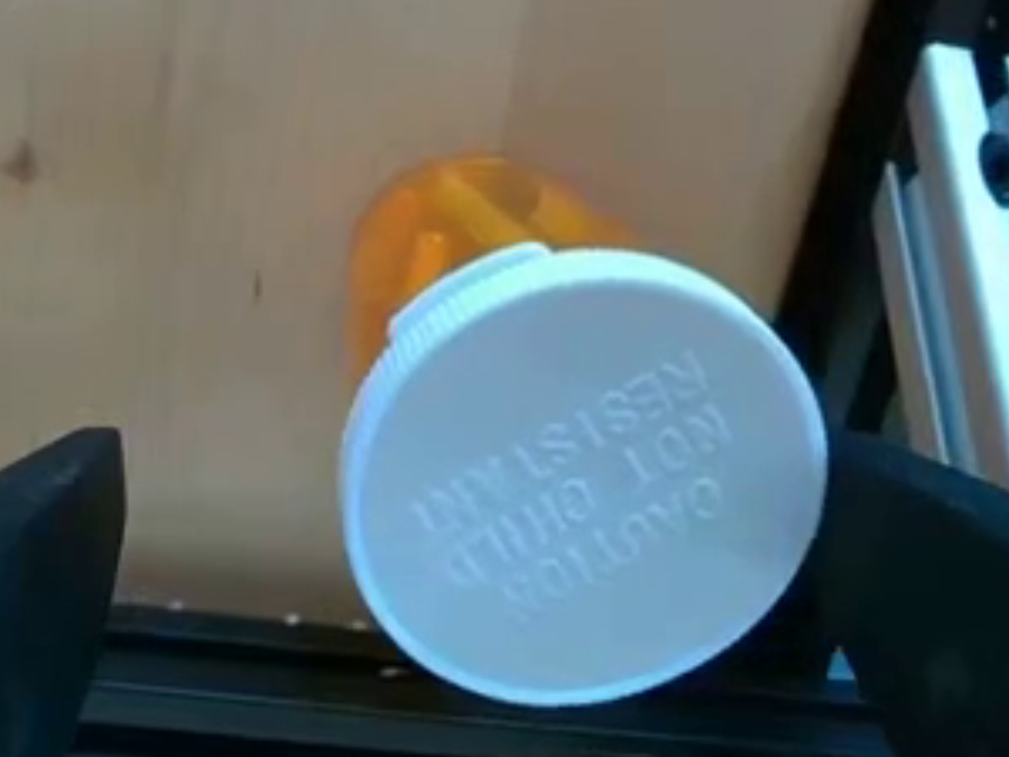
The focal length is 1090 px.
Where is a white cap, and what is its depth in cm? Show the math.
Pixel: (590, 476)
Edge pixels: (341, 476), (825, 476)
Apparent span = 825 - 341 = 484 px
Real span ≈ 4.2 cm
Depth = focal length × real span / apparent span = 1090 × 4.2 / 484 = 9.5 cm
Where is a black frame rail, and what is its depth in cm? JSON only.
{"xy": [906, 45], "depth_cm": 15.5}
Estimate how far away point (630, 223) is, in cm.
16.5
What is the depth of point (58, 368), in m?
0.166
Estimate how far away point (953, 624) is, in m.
0.079
